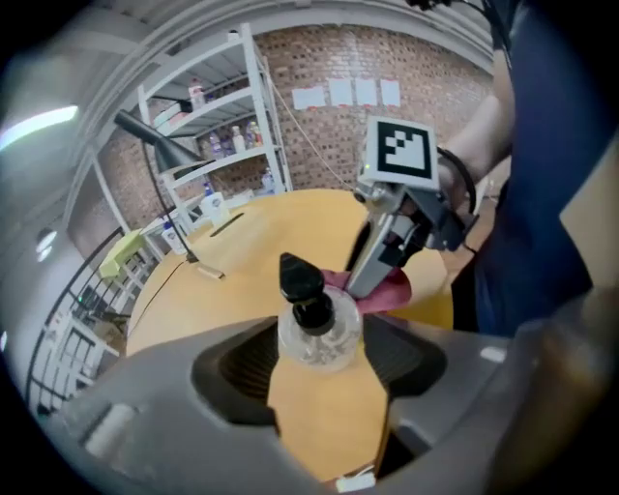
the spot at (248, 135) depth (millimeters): 874
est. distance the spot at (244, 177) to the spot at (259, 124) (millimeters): 818
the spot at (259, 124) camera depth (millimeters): 694
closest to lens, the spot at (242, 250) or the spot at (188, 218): spot at (242, 250)
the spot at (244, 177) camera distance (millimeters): 1388
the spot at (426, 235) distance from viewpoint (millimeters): 141
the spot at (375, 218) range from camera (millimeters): 150
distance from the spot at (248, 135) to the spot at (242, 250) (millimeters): 1022
